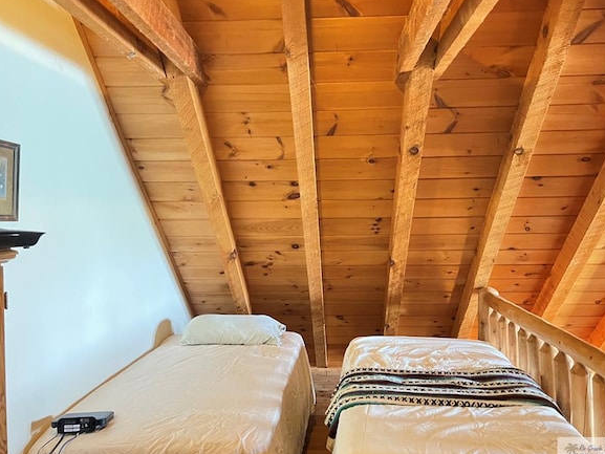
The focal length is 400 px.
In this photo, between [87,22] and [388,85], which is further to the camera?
[388,85]

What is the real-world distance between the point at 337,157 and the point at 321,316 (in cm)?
134

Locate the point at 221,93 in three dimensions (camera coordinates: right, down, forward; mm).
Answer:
(-430, -709, 2137)

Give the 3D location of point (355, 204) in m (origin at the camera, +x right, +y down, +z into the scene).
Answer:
(0.34, -0.14, 2.57)

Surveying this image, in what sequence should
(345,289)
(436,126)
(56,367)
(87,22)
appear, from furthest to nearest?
1. (345,289)
2. (436,126)
3. (56,367)
4. (87,22)

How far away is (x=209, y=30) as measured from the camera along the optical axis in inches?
76.2

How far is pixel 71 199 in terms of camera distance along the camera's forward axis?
1943mm

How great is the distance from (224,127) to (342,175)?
741mm

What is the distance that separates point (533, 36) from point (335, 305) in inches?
86.8

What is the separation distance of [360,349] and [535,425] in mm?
873

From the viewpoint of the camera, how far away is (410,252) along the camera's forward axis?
9.14 feet

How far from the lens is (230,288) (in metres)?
3.10

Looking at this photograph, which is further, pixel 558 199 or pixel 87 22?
pixel 558 199

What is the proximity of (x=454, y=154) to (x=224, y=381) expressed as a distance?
1.75 m

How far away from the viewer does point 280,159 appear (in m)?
2.39

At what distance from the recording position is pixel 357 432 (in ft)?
4.51

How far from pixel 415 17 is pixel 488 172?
1.13 meters

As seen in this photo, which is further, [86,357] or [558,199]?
[558,199]

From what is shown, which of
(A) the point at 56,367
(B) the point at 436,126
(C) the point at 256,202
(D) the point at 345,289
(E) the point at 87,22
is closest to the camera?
(E) the point at 87,22

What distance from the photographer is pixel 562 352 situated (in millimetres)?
1881

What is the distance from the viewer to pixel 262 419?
1672 mm

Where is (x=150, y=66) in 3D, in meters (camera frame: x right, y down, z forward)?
(-0.69, -0.73, 1.82)

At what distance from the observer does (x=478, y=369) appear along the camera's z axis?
6.05ft
